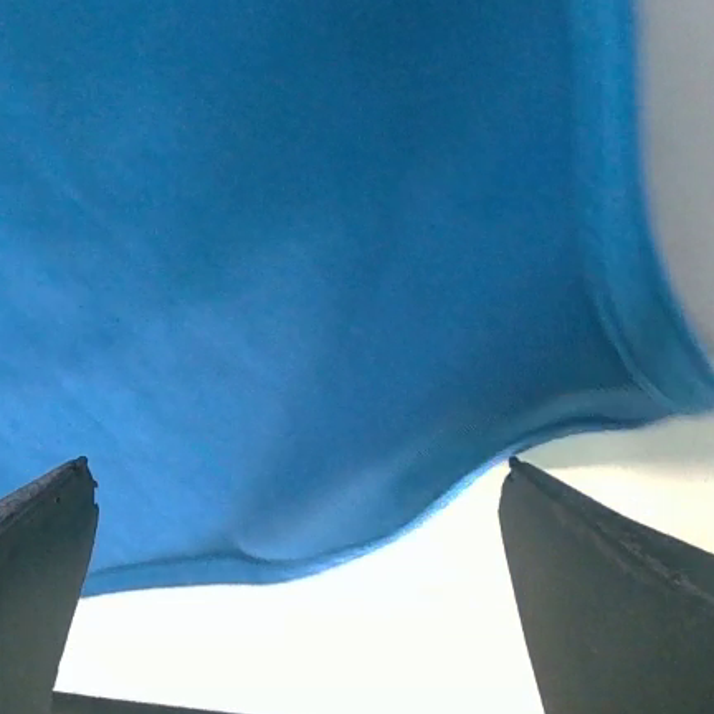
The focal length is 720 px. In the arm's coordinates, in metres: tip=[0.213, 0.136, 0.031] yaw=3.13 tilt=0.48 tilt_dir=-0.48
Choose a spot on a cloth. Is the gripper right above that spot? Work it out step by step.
Cloth: pixel (222, 243)
Spot straight below the gripper: (340, 410)
Gap right in the picture ≈ -0.028 m
Gap up in the picture ≈ 0.037 m
Picture right, in the arm's axes = (cos(yaw), sin(yaw)) = (cos(3.13), sin(3.13)) = (-1.000, 0.012)
Picture up, in the arm's axes = (-sin(yaw), cos(yaw)) = (-0.012, -1.000)
Move = gap right * picture right + gap up * picture up = -0.028 * (-1.000, 0.012) + 0.037 * (-0.012, -1.000) = (0.028, -0.037) m
Target = tip + move = (0.213, 0.136) + (0.028, -0.037) = (0.241, 0.099) m
Length of the move = sqrt(0.028^2 + (-0.037)^2) = 0.046 m
Lined up (within 0.02 m)? 0.046 >= 0.02, so no
